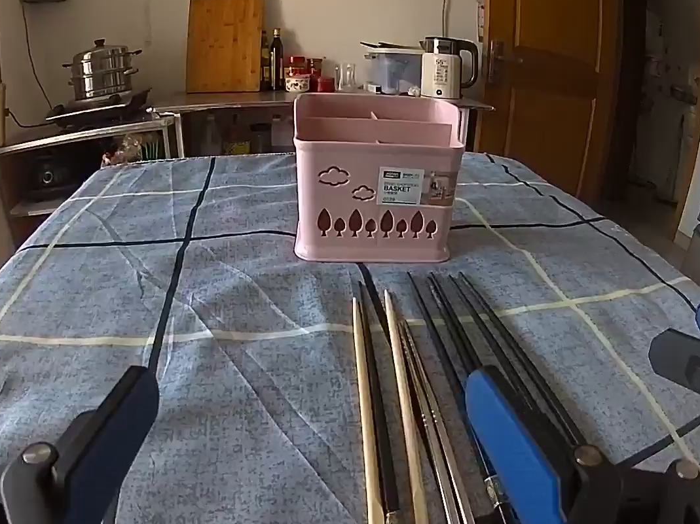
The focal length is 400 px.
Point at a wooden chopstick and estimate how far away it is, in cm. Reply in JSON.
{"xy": [375, 514], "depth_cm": 15.5}
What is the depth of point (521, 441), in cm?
7.1
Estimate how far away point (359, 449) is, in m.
0.191
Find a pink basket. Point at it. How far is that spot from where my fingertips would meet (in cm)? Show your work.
Where the fingertips would meet: pixel (308, 362), depth ≈ 13.1 cm
Pink basket: pixel (379, 162), depth ≈ 32.2 cm
Forward = object depth - fingertip depth = 32.2 - 13.1 = 19.1 cm
Right of the fingertips ≈ 5.7 cm
Down from the fingertips ≈ -11.2 cm
Straight-line distance = √(forward² + right² + down²) = √(19.1² + 5.7² + (-11.2)²) = 22.9 cm
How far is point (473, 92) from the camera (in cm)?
137.6
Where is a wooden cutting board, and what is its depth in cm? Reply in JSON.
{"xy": [226, 23], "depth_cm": 140.0}
